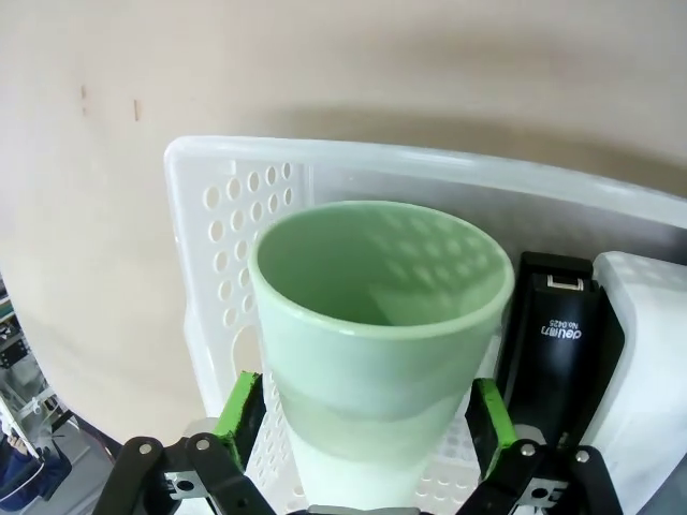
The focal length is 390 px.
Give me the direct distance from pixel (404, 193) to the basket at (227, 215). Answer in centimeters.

7.6 cm

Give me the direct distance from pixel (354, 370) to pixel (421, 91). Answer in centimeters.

11.6 cm

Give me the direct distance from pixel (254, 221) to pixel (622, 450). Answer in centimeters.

16.7 cm

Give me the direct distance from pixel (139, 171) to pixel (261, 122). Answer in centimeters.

9.8 cm

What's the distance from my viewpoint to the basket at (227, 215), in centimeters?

13.8 cm

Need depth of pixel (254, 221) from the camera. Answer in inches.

6.1 in

